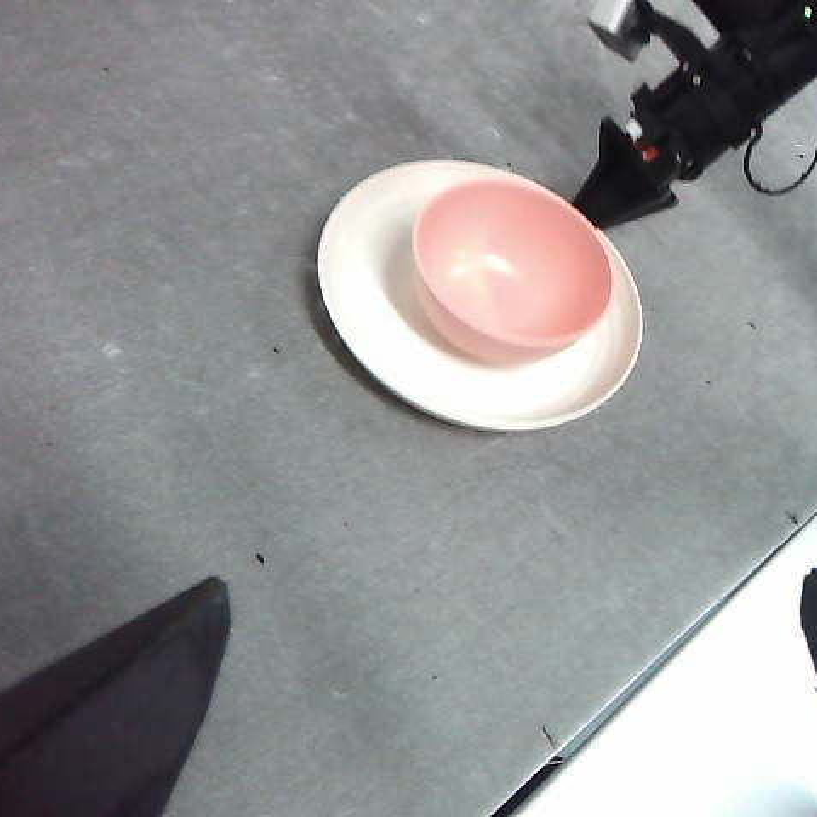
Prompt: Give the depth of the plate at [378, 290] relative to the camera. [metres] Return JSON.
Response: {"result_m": 0.466}

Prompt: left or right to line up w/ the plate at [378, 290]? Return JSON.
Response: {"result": "left"}

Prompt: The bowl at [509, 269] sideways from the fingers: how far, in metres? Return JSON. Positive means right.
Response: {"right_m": -0.007}

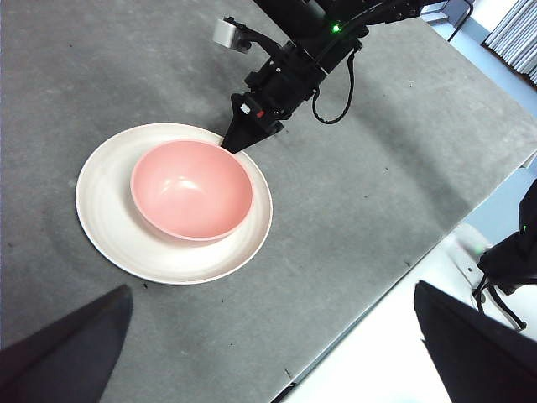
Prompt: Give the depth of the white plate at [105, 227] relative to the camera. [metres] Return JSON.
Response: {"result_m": 0.376}

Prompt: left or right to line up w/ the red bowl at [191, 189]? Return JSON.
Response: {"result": "left"}

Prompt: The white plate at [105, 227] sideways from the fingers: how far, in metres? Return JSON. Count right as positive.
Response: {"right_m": -0.168}

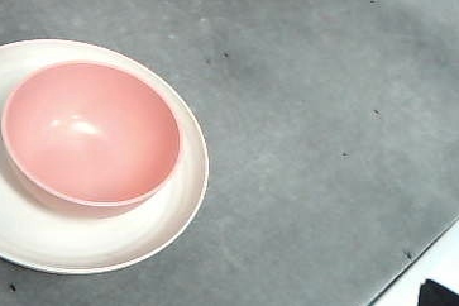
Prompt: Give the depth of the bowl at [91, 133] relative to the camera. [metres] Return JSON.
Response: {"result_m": 0.444}

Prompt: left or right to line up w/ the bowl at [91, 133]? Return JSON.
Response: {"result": "left"}

